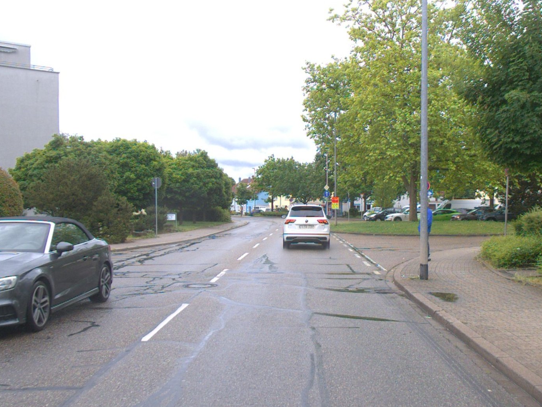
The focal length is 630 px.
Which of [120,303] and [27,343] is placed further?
[120,303]

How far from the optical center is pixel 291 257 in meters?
19.6

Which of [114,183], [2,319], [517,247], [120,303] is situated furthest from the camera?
[114,183]

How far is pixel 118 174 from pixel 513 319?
28242 mm

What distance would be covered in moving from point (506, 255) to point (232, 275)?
641 centimetres

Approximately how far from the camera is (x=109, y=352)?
683cm

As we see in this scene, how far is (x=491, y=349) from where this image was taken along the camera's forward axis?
6.65 m

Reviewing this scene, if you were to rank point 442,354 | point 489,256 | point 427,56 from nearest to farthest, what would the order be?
point 442,354, point 427,56, point 489,256

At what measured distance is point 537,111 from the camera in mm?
15842

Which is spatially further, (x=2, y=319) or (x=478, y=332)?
(x=2, y=319)

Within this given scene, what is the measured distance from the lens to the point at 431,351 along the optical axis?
683cm

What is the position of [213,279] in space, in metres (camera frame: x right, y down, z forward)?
(-1.22, 1.56, 13.65)

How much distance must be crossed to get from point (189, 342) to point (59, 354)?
1.38 metres

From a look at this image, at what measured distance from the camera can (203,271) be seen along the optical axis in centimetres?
1588

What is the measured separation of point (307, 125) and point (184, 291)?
42.9 meters

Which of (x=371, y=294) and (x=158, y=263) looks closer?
(x=371, y=294)

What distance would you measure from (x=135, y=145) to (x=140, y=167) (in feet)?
6.25

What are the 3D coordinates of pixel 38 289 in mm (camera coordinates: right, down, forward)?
(-2985, 1051, 8282)

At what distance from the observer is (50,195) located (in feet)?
91.6

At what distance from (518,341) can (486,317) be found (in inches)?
69.3

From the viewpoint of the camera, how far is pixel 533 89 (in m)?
17.2

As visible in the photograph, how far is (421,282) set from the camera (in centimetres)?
1227

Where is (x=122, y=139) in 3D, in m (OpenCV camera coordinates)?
(-10.38, -4.31, 45.04)
